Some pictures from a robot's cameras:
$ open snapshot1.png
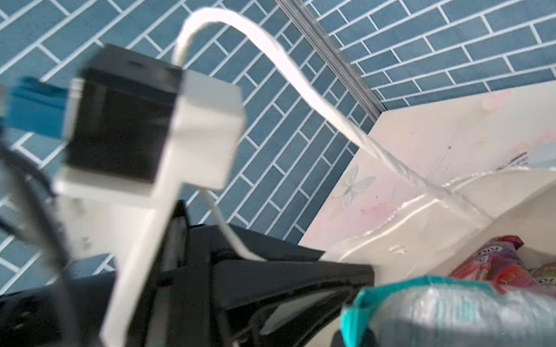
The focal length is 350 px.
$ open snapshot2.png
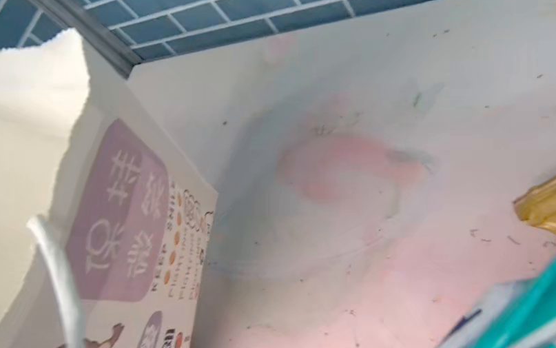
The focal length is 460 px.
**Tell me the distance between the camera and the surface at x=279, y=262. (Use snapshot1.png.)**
About 0.146 m

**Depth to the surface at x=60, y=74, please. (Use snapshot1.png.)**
About 0.631 m

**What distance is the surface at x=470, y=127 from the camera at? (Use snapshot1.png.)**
About 0.546 m

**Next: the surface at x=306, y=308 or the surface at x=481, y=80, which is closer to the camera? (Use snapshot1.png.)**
The surface at x=306, y=308

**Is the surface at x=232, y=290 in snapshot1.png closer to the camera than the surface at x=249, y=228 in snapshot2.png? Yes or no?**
Yes

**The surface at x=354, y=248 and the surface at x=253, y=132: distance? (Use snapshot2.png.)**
About 0.211 m

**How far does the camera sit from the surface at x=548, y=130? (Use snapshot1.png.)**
About 0.419 m

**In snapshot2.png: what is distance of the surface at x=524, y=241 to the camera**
About 0.312 m

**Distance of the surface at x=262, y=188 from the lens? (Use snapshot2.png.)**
About 0.503 m

